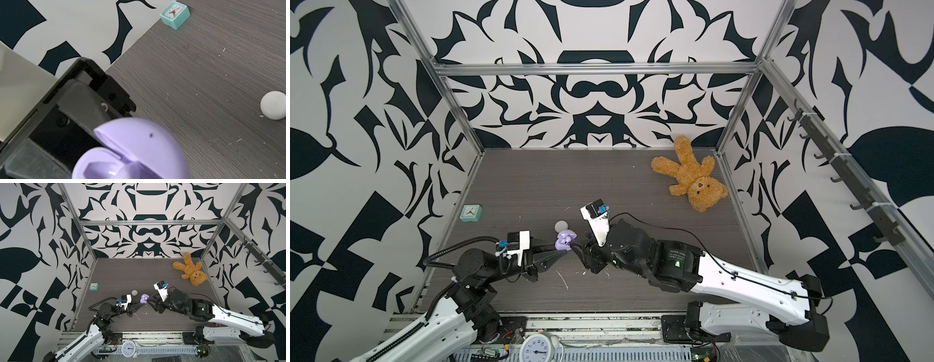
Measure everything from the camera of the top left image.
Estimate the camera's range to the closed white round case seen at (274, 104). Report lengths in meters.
approx. 0.37 m

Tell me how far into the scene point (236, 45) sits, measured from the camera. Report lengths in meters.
approx. 0.50 m

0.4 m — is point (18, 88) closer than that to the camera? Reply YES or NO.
YES

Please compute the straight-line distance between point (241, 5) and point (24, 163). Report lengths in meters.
approx. 0.57 m

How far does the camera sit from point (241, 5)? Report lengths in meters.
approx. 0.56 m

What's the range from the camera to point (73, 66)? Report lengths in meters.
approx. 0.19 m

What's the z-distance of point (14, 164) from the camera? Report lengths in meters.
approx. 0.15 m

